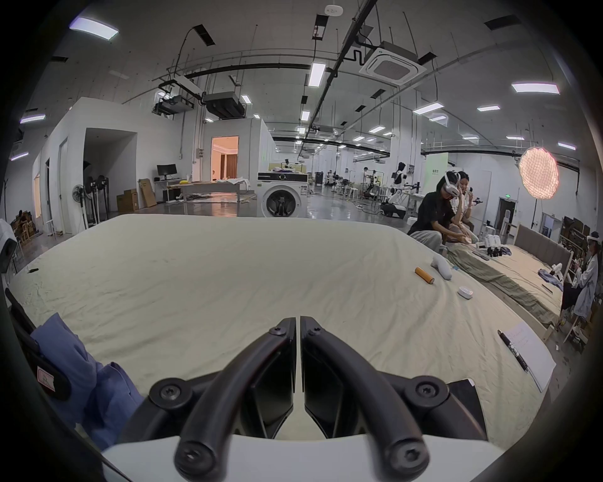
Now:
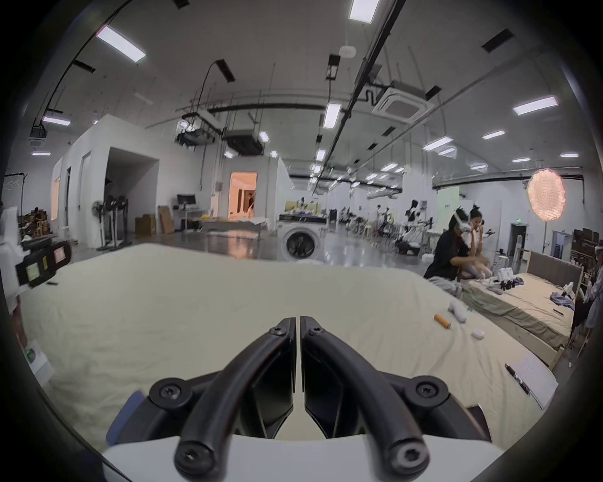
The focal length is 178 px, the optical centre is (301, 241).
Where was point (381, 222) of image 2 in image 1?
[368, 185]
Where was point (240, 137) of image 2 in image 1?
[220, 100]
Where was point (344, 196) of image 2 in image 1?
[330, 159]
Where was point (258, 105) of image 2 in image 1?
[239, 67]
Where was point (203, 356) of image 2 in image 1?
[154, 307]
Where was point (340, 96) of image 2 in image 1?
[326, 55]
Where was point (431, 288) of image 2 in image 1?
[414, 243]
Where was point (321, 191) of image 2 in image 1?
[307, 154]
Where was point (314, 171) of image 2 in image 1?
[299, 132]
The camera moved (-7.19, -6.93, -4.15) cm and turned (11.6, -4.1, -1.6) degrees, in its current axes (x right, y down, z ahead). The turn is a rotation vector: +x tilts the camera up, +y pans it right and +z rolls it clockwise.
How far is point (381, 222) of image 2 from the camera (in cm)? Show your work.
In image 1: (368, 185)
Lens distortion: small
Without the rotation = (368, 185) rotated by (-11.6, 4.1, 1.6) degrees = (381, 224)
Disparity in y = 224 - 222 = 2 px, too small to triangulate
Estimated depth ~ 745.1 cm
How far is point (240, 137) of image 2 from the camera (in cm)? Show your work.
In image 1: (220, 100)
Lens distortion: too large to triangulate
Estimated depth ~ 502.3 cm
